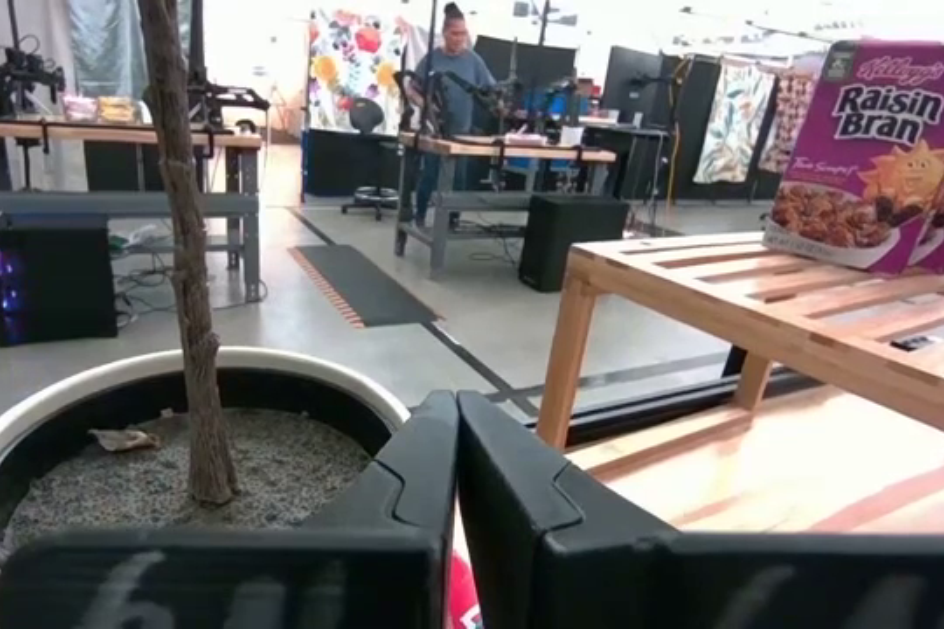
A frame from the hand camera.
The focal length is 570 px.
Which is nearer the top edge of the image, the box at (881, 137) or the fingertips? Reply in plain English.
The box at (881, 137) is nearer the top of the image than the fingertips.
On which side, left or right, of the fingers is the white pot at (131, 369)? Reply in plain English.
Left.
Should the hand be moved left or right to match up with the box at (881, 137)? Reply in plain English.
Right, no doubt.
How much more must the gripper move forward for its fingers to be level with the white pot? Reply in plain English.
0.170 m or so.
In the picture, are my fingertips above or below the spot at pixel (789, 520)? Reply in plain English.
In the picture, the fingertips are above the spot at pixel (789, 520).
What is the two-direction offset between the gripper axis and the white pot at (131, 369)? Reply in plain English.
It's 0.155 m left and 0.069 m down in the gripper's frame.
